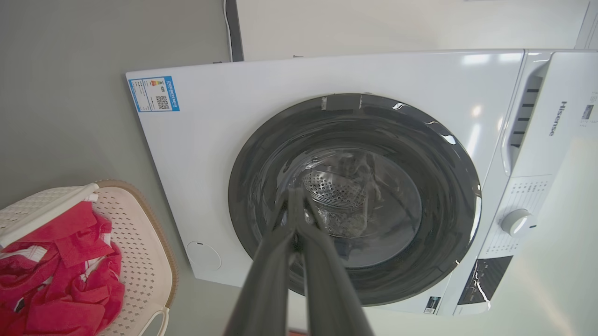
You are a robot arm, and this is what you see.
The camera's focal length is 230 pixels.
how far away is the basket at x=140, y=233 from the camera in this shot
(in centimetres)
42.3 centimetres
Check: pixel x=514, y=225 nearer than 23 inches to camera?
Yes
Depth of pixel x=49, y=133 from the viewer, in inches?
13.7 inches
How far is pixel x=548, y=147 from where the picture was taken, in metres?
0.350 metres
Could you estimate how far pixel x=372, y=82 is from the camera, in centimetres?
37.2 centimetres
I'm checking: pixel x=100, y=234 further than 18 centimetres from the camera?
Yes
